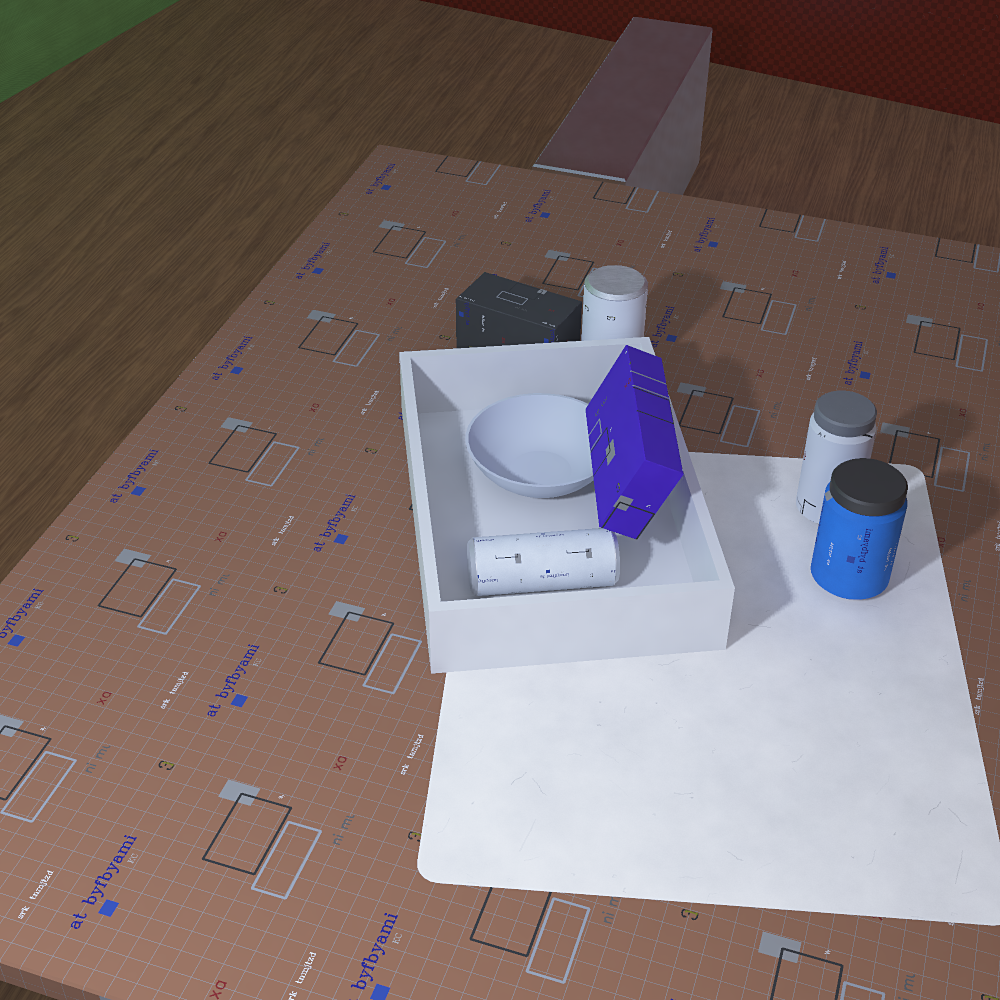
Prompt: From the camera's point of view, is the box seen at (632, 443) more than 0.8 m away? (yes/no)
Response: yes

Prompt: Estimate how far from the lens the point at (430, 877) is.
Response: 1.13 m

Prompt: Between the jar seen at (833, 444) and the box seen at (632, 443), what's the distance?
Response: 0.19 m

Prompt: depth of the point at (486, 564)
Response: 1.33 m

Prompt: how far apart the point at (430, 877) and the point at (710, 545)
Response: 0.38 m

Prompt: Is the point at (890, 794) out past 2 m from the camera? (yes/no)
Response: no

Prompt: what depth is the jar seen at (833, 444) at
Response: 1.37 m

